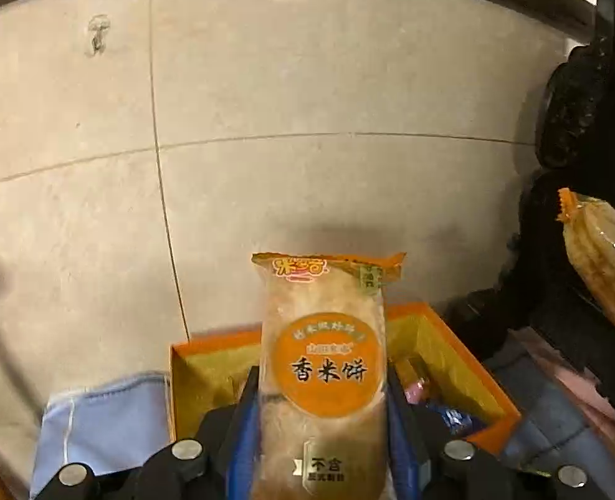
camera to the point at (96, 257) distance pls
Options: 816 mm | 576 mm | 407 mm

407 mm

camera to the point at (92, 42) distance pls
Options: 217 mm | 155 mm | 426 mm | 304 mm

304 mm

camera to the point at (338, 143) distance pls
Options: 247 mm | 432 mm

432 mm

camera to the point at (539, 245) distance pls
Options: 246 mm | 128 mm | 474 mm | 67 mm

474 mm

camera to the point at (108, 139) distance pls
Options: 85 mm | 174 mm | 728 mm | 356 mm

356 mm

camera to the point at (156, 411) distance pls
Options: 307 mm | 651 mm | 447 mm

447 mm

